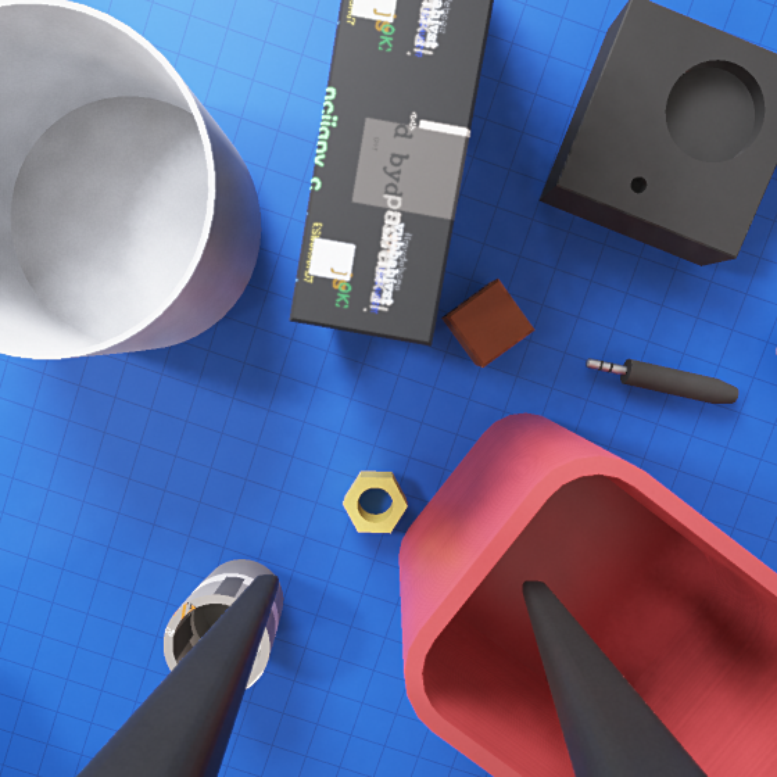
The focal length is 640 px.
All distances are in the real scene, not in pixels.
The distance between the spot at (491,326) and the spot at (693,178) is 7.6 cm.
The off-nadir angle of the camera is 5 degrees.
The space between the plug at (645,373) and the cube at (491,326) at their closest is 2.4 cm.
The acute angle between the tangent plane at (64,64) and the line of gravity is 1 degree.
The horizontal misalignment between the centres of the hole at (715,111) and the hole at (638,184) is 3.2 cm.
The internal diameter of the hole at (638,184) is 0.5 cm.
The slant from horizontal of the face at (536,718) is 90 degrees.
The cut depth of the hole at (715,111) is 0.5 cm.
